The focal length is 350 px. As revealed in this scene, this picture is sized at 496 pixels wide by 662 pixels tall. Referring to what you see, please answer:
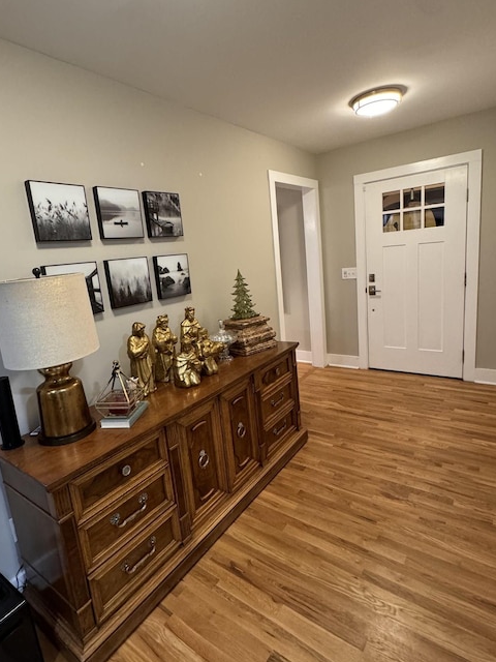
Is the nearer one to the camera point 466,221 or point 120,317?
point 120,317

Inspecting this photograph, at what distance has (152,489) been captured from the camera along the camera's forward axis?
1523 millimetres

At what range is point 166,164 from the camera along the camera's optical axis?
211cm

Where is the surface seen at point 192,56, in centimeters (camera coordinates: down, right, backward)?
(-135, -28, -169)

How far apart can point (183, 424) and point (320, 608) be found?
918mm

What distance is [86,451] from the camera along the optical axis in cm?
130

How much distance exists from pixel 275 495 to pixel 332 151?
11.0 ft

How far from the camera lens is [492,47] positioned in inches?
75.7

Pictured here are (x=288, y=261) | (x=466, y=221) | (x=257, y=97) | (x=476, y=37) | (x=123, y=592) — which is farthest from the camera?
(x=288, y=261)

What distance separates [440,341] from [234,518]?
8.80 feet

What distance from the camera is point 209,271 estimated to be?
97.1 inches

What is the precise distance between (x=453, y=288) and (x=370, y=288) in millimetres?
755

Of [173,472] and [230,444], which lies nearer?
[173,472]

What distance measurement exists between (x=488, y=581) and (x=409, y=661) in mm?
522

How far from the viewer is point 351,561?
5.48ft

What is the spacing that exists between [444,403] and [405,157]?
227cm

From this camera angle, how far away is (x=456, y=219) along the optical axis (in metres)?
3.24

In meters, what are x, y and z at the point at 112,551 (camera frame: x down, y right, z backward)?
(0.85, -0.53, -1.36)

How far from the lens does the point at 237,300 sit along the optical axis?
2412 millimetres

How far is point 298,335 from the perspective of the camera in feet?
14.8

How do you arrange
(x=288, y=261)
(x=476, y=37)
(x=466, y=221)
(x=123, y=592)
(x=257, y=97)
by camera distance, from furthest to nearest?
(x=288, y=261) → (x=466, y=221) → (x=257, y=97) → (x=476, y=37) → (x=123, y=592)

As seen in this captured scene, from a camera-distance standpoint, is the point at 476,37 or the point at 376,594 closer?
the point at 376,594

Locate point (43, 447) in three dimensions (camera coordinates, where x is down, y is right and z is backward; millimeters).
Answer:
(454, -803, -1362)
